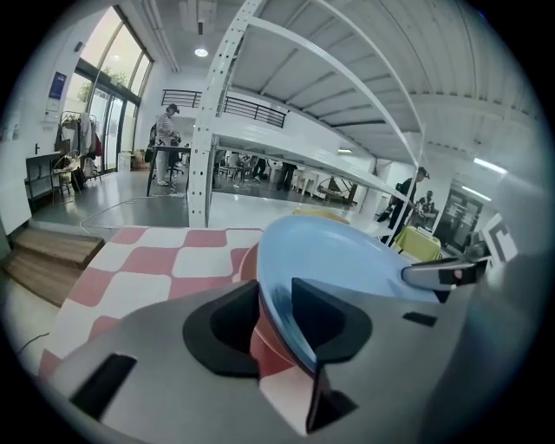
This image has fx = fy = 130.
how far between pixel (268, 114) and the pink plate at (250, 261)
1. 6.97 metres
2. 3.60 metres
1
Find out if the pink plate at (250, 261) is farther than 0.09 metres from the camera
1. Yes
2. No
1
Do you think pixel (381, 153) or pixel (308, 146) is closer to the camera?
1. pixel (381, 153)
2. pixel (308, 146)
2
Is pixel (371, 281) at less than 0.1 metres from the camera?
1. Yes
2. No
2
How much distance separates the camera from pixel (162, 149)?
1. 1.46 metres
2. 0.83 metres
1
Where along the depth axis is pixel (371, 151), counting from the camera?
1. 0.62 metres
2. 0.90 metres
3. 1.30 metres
3
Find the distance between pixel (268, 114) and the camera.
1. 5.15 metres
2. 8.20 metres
1
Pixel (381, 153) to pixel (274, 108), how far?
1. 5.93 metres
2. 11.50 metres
1
